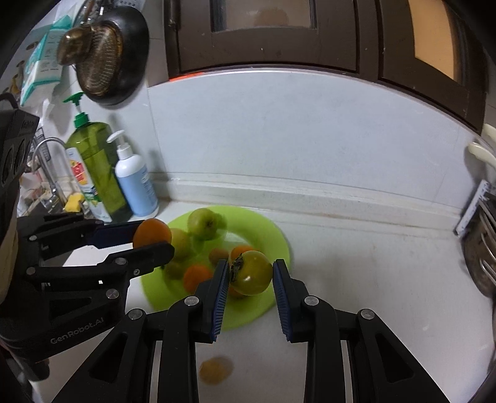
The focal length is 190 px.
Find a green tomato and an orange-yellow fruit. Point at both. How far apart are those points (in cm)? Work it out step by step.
Green tomato: pixel (252, 269), depth ~ 11.1 cm
Orange-yellow fruit: pixel (152, 231), depth ~ 14.7 cm
Difference across the image ~ 8.6 cm
Depth difference = 14.7 - 11.1 = 3.6 cm
Total distance = sqrt(difference across the image**2 + depth difference**2) = sqrt(8.6**2 + 3.6**2) = 9.3 cm
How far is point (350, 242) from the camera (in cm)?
29.4
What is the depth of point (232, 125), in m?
0.289
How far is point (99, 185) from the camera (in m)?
0.278
